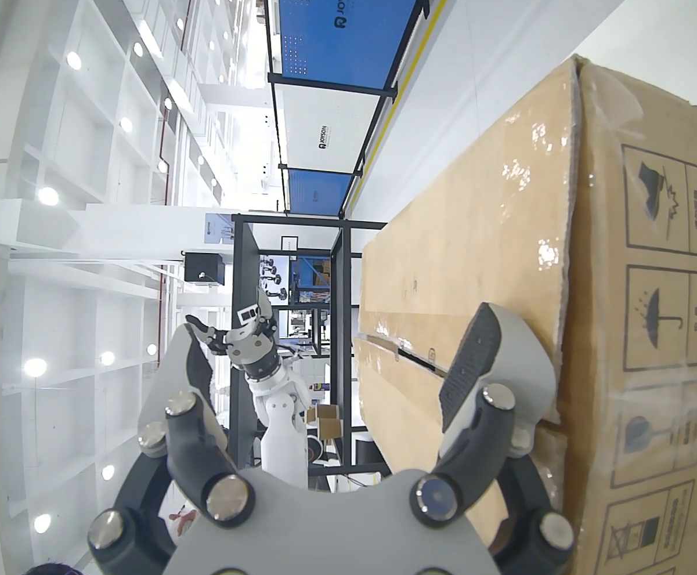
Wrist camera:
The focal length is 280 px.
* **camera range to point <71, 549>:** 2.60m.
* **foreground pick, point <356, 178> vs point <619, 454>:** Point <619, 454>.
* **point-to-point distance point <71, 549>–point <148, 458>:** 4.80m.
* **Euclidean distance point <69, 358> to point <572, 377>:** 4.48m.
